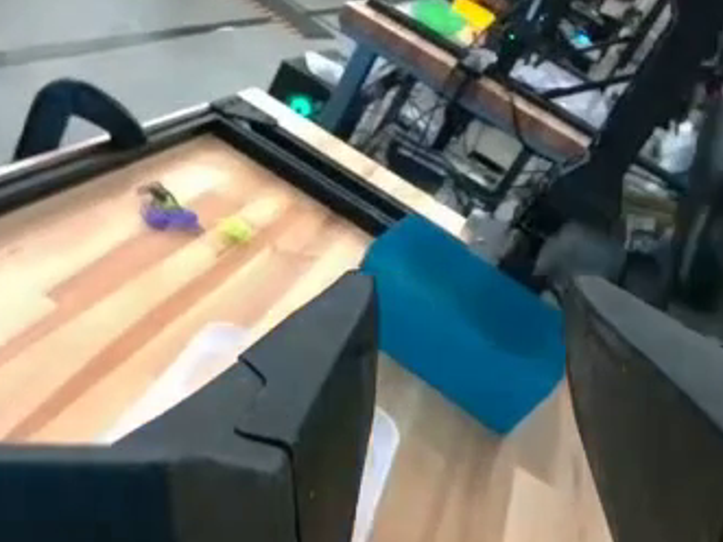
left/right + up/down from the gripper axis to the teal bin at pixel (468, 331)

Move 3.1 centimetres right and 23.5 centimetres down.

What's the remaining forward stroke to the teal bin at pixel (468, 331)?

Around 37.7 centimetres forward.

